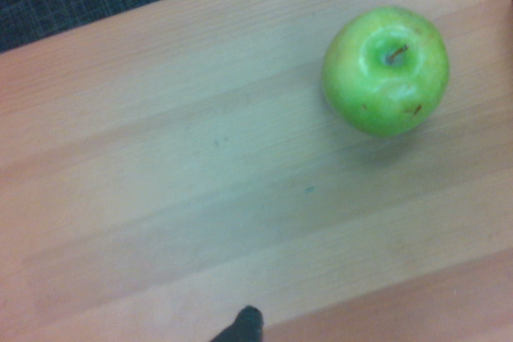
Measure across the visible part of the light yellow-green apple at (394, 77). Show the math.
Real size ≈ 6.5 cm
Endpoints: (343, 29), (431, 111)
Size in the image = √((431 - 343)² + (111 - 29)²) = 120 px
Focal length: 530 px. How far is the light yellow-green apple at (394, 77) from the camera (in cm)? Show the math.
Distance = focal length · real size / size in the image = 530 · 6.5 / 120 = 28.7 cm
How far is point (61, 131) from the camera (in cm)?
33.6
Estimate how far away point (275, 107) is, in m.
0.335
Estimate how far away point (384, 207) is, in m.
0.331
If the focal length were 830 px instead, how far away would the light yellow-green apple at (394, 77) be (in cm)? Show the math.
Distance = focal length · real size / size in the image = 830 · 6.5 / 120 = 45.0 cm
